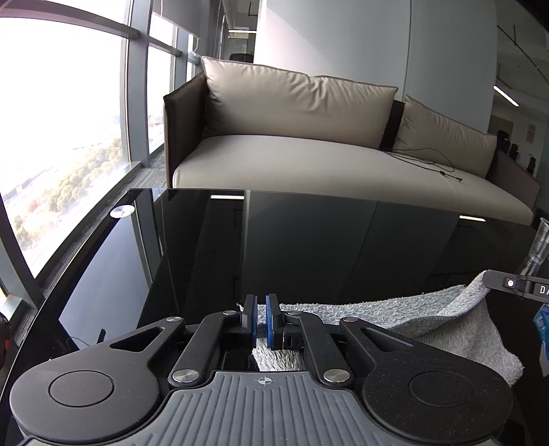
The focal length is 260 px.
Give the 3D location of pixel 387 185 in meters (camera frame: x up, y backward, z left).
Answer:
(0.179, -0.756, -0.412)

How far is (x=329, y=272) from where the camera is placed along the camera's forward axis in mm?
269

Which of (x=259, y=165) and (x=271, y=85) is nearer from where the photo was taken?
(x=259, y=165)

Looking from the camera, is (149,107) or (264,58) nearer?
(264,58)

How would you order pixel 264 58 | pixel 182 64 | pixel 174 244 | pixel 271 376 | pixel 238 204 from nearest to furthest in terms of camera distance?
pixel 271 376 < pixel 174 244 < pixel 238 204 < pixel 264 58 < pixel 182 64

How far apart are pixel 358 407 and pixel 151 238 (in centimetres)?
29.6

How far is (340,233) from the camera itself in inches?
13.12

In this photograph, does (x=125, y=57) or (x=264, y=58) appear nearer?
(x=264, y=58)

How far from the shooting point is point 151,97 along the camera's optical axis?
6.647 ft

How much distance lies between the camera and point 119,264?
0.252 meters

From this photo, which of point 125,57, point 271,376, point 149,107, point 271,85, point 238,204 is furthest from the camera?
point 149,107

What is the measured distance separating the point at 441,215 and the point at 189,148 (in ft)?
2.491

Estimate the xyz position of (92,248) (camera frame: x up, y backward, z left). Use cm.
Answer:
(-1.0, -26.5, 20.7)

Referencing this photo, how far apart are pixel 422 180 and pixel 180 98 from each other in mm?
877

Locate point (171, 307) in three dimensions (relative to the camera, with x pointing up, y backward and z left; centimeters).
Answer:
(-6.0, -21.3, 8.1)

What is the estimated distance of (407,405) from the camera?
0.144 feet

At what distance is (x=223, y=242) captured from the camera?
0.299m

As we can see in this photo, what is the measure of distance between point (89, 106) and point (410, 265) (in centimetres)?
176.2

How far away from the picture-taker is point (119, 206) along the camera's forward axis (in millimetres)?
351

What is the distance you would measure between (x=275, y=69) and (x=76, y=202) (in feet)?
4.168

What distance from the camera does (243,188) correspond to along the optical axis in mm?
680

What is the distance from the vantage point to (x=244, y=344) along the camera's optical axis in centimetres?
9.8

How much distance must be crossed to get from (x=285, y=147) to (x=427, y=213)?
61.0 cm
